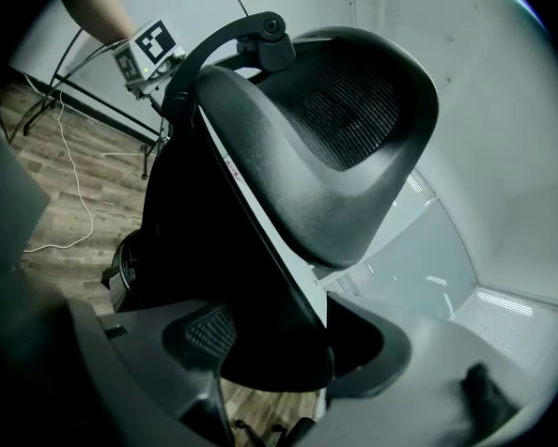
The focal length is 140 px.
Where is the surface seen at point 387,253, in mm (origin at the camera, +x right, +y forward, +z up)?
(1127, 1242, -310)

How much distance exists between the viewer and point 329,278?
1.399 m

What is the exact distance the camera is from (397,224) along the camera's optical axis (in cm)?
123.9

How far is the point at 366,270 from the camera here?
1.288 meters

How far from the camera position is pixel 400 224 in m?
1.228

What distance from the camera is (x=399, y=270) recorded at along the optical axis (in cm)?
117.0

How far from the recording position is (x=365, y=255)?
131.4 cm

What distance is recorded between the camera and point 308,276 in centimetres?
133.8

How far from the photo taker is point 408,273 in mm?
1132

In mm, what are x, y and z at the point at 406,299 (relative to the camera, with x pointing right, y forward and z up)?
(1356, 1093, -814)

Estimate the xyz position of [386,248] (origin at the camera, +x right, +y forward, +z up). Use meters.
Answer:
(1.119, 1.252, -0.261)

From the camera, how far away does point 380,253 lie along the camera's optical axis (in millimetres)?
1265
